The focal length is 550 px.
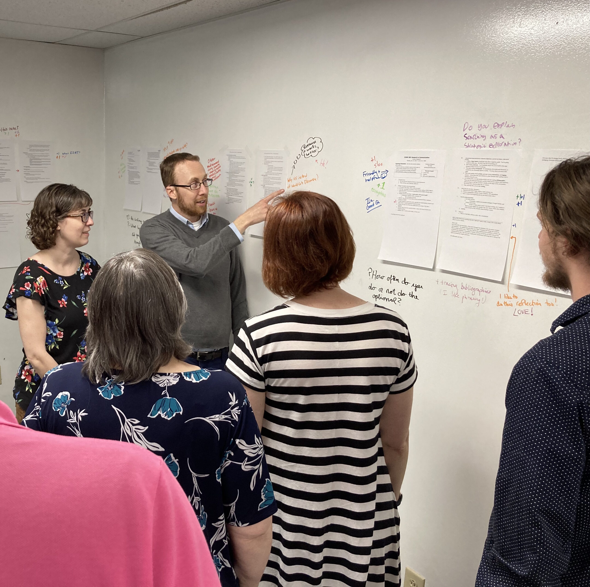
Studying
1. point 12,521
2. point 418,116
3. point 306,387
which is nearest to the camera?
point 12,521

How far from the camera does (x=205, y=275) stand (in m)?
2.67

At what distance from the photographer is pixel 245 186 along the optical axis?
9.14 feet

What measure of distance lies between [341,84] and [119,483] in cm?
207

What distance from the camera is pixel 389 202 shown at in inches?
82.5

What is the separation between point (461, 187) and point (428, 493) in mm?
1127

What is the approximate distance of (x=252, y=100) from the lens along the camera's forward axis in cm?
271

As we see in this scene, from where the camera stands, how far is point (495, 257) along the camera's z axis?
5.79ft

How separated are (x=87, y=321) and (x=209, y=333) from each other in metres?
0.58

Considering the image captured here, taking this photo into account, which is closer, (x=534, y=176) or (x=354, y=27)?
(x=534, y=176)

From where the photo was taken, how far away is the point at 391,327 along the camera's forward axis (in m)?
1.39

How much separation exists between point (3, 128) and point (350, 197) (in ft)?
8.67

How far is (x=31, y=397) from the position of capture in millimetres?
2459

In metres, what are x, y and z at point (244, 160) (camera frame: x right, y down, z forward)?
(-0.25, -0.67, 2.77)

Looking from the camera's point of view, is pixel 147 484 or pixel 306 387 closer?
pixel 147 484

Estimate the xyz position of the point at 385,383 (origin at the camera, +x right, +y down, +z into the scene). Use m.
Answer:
(0.23, 0.23, 1.40)

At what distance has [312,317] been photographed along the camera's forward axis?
1340 mm

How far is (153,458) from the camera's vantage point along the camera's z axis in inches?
19.5

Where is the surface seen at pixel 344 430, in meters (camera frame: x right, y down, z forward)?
(0.13, 0.34, 1.39)

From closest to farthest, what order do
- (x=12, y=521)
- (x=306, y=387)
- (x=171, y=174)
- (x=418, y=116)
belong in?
(x=12, y=521)
(x=306, y=387)
(x=418, y=116)
(x=171, y=174)

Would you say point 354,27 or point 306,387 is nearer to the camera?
point 306,387

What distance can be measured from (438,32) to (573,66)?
511mm

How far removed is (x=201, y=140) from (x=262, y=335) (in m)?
2.03
